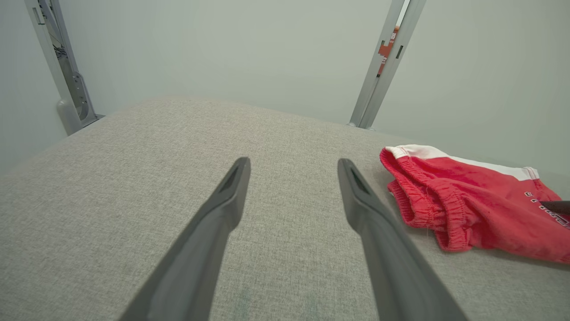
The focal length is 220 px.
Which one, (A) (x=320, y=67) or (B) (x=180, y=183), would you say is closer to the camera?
(B) (x=180, y=183)

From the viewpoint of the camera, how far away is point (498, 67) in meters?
0.593

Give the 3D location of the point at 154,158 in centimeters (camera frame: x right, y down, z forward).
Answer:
(-15.6, 0.7, 25.5)

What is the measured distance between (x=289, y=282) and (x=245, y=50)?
2.145 ft

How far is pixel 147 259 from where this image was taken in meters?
0.164

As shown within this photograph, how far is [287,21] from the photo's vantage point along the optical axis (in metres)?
0.602

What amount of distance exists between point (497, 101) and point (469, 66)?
161mm

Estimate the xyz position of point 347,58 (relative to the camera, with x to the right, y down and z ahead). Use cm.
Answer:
(18.2, -27.9, 63.4)

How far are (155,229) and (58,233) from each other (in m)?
0.078

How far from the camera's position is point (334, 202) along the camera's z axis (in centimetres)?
23.5

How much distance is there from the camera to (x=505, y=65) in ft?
1.928

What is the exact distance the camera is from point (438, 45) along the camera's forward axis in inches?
22.99

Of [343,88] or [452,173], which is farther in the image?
[343,88]

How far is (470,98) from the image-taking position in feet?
2.131

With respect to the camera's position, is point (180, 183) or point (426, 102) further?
point (426, 102)

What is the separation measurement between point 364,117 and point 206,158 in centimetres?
60.2

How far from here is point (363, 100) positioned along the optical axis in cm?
69.6

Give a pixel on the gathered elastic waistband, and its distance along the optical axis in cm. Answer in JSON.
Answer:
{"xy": [427, 201], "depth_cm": 20.7}
